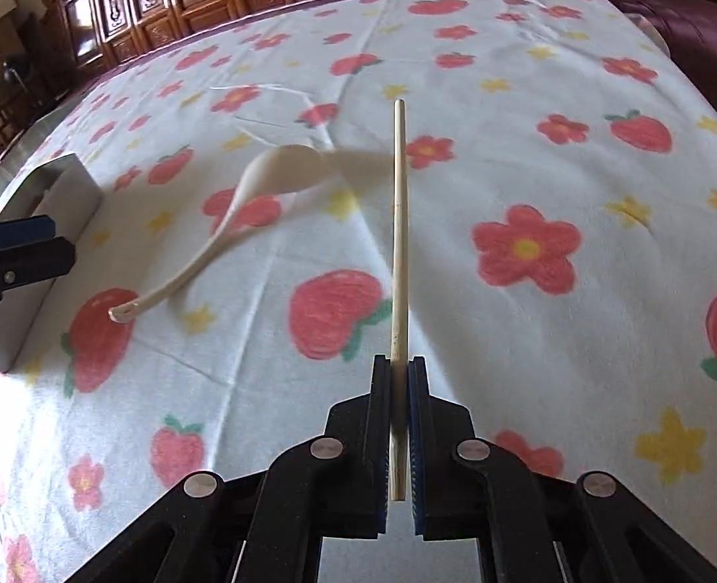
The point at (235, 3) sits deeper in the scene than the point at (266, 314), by 0.886 meters.
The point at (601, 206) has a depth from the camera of 0.188 meters.
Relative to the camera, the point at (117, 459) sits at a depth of 0.174 meters.
